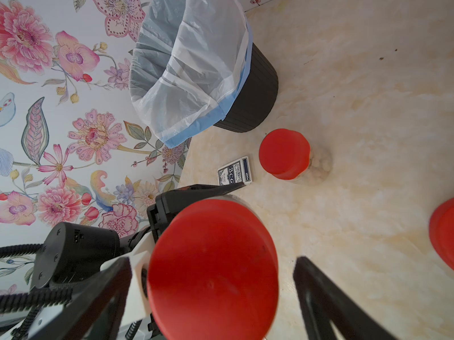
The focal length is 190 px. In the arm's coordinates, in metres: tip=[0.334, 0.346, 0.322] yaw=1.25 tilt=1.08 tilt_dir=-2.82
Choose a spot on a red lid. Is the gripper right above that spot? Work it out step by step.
Red lid: pixel (211, 265)
Where the gripper would land: (213, 271)
Gap right in the image ~ 0.005 m
Gap up in the image ~ 0.004 m
Image right, in the arm's axes = (cos(yaw), sin(yaw)) = (cos(1.25), sin(1.25)) = (0.315, 0.949)
Image up, in the arm's axes = (-sin(yaw), cos(yaw)) = (-0.949, 0.315)
Move = gap right * image right + gap up * image up = 0.005 * (0.315, 0.949) + 0.004 * (-0.949, 0.315) = (-0.002, 0.006) m
Target = tip + move = (0.334, 0.346) + (-0.002, 0.006) = (0.332, 0.352) m
Distance to move = sqrt((-0.002)**2 + 0.006**2) = 0.006 m
Lined up (within 0.02 m)? 0.006 < 0.02, so yes
